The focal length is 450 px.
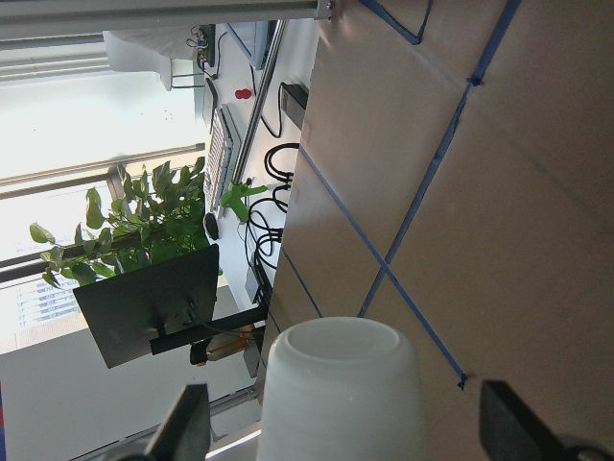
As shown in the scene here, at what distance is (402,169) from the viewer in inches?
18.58

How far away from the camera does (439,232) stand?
0.444 metres

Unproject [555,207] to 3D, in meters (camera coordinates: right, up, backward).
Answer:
(0.181, 0.017, -0.326)

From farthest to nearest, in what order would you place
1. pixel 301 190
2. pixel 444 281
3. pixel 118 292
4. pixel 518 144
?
pixel 118 292 → pixel 301 190 → pixel 444 281 → pixel 518 144

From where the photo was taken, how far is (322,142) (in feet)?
1.994

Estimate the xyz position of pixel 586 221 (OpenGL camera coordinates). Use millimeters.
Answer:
(192, 6, -308)

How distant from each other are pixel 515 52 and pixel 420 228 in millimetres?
196

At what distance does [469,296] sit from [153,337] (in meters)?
0.995

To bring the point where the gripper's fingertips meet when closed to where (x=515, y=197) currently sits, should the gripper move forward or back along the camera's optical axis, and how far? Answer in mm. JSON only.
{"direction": "forward", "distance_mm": 195}

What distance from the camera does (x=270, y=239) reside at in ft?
3.126

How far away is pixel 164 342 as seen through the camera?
1142 mm

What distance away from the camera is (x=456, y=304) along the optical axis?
17.75 inches

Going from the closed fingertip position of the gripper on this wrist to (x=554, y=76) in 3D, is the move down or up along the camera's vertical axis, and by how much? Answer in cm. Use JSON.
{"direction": "up", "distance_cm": 16.3}

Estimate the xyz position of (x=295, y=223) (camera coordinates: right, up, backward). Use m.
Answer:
(-0.022, 0.012, -0.759)

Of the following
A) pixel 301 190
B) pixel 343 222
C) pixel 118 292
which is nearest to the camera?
pixel 343 222

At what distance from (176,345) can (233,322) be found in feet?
0.518

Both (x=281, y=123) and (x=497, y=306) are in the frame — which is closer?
(x=497, y=306)

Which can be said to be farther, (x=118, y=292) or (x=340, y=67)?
(x=118, y=292)

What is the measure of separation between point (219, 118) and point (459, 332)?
90.2 cm

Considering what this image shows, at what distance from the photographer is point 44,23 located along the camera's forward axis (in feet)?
1.223

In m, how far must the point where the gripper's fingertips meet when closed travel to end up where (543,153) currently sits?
0.256

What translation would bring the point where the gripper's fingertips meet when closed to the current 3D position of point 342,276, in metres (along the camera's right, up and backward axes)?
(0.038, -0.009, -0.496)

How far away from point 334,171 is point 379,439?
474mm

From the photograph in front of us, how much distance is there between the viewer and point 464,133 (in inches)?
15.17

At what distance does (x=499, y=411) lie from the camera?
130mm
